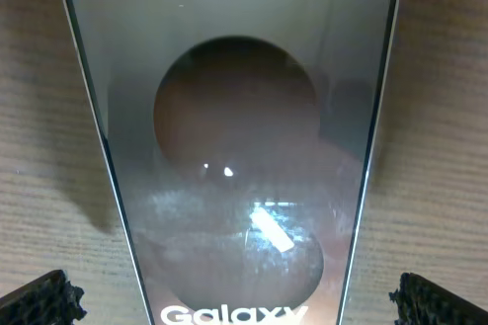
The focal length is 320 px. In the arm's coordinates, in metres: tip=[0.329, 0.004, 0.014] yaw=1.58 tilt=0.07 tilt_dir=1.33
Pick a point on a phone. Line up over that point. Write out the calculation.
Phone: pixel (235, 84)
Going straight down, the gripper lands at: (237, 250)
Error right in the image ≈ 0.000 m
Error up in the image ≈ 0.056 m
Image right, in the arm's axes = (cos(yaw), sin(yaw)) = (cos(1.58), sin(1.58)) = (-0.009, 1.000)
Image up, in the arm's axes = (-sin(yaw), cos(yaw)) = (-1.000, -0.009)
Move = error right * image right + error up * image up = 0.000 * (-0.009, 1.000) + 0.056 * (-1.000, -0.009) = (-0.056, -0.001) m
Goal = tip + move = (0.329, 0.004) + (-0.056, -0.001) = (0.273, 0.003) m
Length of the move = sqrt((-0.056)^2 + (-0.001)^2) = 0.056 m
Lined up already (within 0.02 m)? 0.056 >= 0.02, so no
